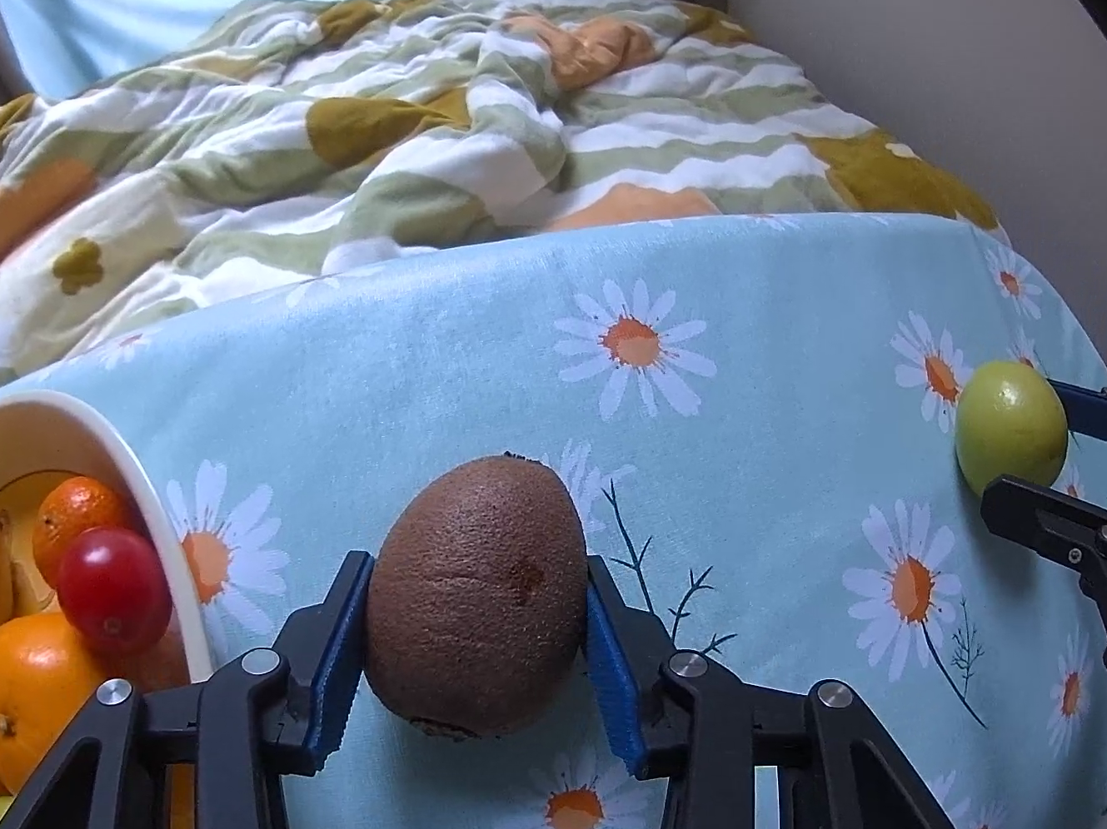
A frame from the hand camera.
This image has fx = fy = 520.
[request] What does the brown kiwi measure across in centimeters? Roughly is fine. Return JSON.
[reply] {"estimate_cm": 4}
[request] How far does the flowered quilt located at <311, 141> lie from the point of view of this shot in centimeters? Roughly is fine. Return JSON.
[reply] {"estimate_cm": 44}
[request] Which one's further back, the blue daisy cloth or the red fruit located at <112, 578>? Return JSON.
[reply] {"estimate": "blue daisy cloth"}
